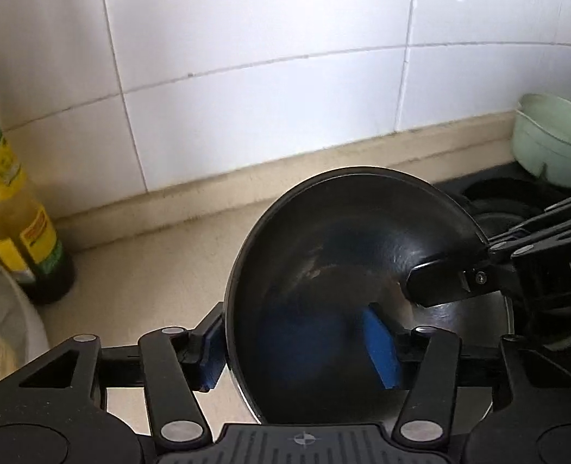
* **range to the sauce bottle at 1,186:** 281 millimetres
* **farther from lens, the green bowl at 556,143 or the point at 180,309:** the green bowl at 556,143
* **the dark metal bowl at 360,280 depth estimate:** 161 millimetres
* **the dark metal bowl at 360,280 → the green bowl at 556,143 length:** 446 millimetres
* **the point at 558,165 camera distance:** 458 millimetres
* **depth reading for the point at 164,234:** 450 millimetres
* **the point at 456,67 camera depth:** 482 millimetres
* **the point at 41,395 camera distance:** 65 millimetres
